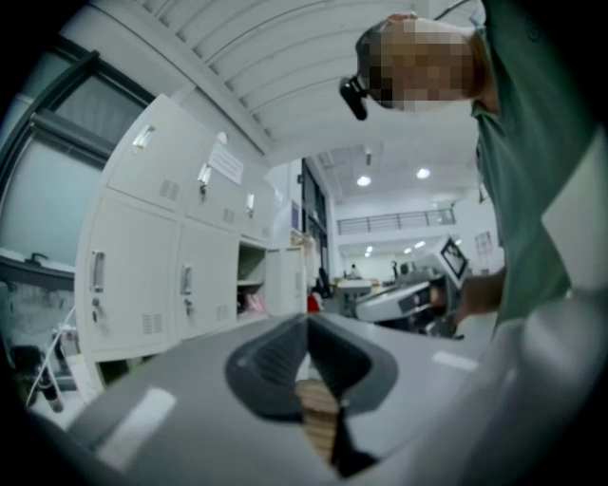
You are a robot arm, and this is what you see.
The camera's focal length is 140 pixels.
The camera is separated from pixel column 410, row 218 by 18.0 ft.
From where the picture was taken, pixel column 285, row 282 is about 2.7 ft away.
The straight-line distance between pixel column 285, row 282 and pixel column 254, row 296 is 0.7 ft.
